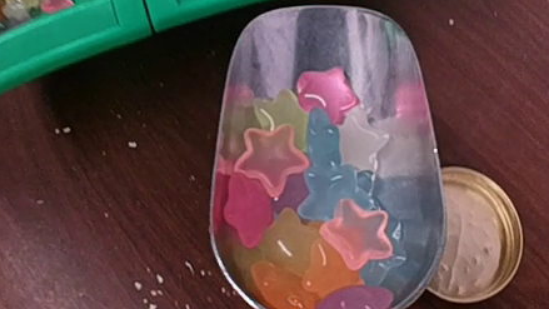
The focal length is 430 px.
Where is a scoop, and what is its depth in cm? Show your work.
Location: (328, 222)
Edges: (211, 212), (445, 220)
Span in pixels = √((445 − 211)² + (220 − 212)²) = 234 px
True span ≈ 5.9 cm
Depth = focal length × true span / span in pixels = 430 × 5.9 / 234 = 10.8 cm
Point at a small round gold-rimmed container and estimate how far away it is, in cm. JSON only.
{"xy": [459, 178], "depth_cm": 26.4}
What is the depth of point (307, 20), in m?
0.139
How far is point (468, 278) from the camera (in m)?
0.238
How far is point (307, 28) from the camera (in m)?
0.139
